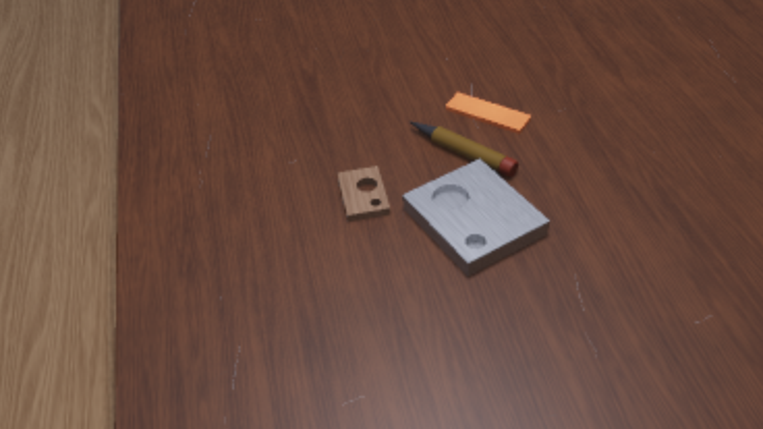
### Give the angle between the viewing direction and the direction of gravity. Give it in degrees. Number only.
45

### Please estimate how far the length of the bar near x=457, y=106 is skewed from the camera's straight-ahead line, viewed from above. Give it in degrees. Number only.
55

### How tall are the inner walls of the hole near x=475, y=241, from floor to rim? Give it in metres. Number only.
0.011

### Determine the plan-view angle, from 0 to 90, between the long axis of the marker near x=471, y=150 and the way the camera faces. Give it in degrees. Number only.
48

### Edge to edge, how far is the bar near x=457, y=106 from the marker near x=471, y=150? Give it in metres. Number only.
0.043

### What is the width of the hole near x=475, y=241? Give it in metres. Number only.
0.019

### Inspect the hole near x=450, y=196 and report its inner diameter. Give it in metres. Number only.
0.036

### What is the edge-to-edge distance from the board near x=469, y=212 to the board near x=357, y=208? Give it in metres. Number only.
0.014

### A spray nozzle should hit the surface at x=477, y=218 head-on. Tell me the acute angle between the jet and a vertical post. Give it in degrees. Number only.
0

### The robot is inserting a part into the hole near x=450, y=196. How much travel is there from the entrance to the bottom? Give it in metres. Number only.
0.009

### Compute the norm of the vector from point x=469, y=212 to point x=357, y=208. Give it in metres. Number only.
0.109

